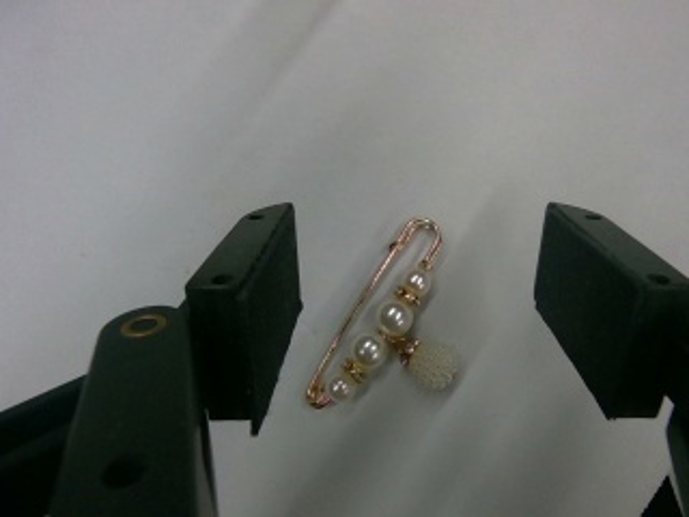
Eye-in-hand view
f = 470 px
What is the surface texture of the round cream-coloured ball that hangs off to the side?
Bumpy, like tiny beads
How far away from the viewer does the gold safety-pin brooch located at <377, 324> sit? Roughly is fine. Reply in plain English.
It's 13cm away.
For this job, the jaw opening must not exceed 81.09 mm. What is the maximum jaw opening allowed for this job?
81.09 mm
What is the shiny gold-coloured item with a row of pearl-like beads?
It is a decorative safety-pin brooch.
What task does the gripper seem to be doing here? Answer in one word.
Grasping
